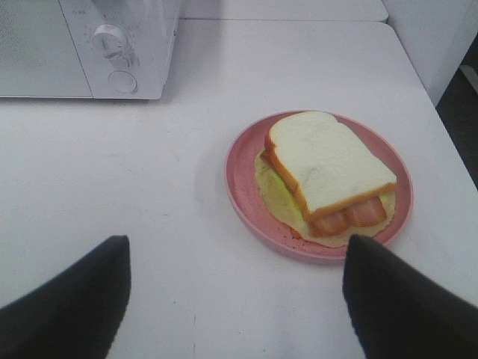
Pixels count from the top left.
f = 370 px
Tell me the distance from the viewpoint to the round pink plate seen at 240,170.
446 mm
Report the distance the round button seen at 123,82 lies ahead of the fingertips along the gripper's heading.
401 mm
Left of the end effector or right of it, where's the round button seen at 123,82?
Left
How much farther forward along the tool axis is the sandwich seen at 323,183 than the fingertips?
248 mm
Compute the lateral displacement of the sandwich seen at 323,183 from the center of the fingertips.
91 mm to the right
